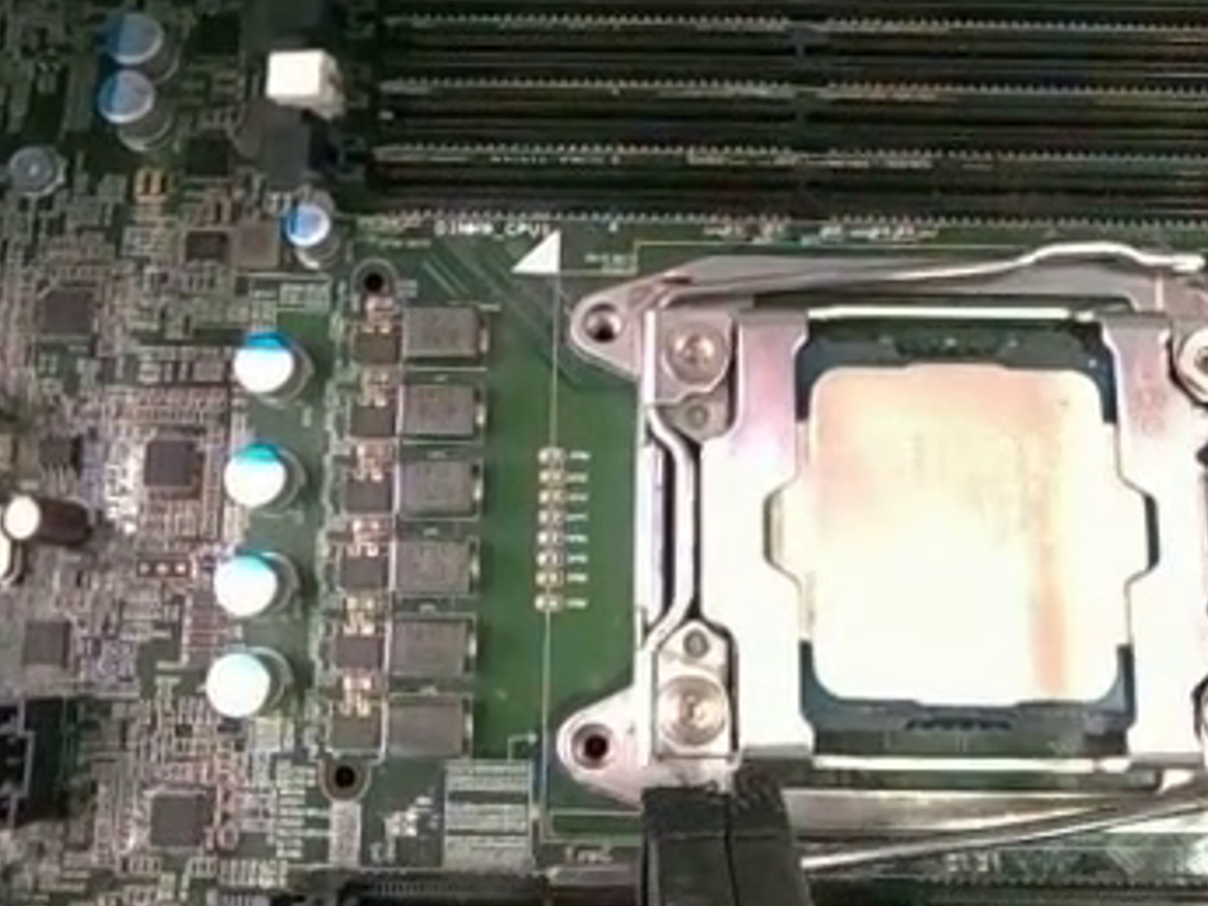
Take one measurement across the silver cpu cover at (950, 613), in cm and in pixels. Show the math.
Physical size: about 7.1 cm
Edges: (936, 261), (958, 807)
Apparent size = sqrt((958 - 936)^2 + (807 - 261)^2) = 546 px
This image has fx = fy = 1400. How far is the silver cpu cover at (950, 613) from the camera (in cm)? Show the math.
Distance from the camera = focal length * physical size / apparent size = 1400 * 7.1 / 546 = 18.2 cm
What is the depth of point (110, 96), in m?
0.192
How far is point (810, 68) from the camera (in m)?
0.196
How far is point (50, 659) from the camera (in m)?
0.181
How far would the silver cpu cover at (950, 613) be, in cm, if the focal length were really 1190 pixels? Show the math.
Distance from the camera = focal length * physical size / apparent size = 1190 * 7.1 / 546 = 15.5 cm
